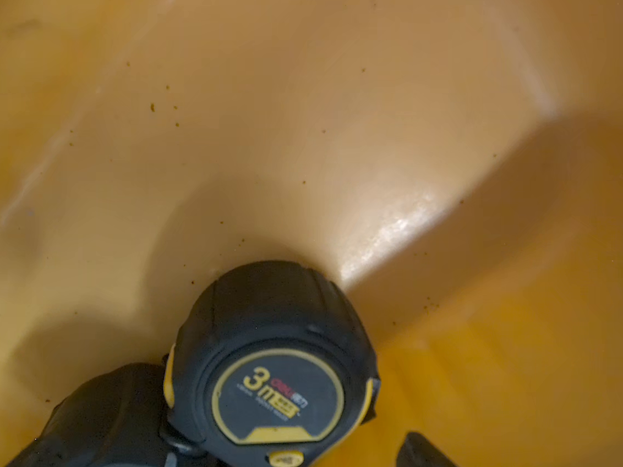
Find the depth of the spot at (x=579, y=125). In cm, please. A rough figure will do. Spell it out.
Twelve centimetres
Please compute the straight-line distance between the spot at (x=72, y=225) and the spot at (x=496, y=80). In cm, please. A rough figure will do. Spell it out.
Thirteen centimetres
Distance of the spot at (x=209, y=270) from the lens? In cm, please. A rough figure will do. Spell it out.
Thirteen centimetres
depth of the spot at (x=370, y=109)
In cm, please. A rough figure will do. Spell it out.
Eleven centimetres
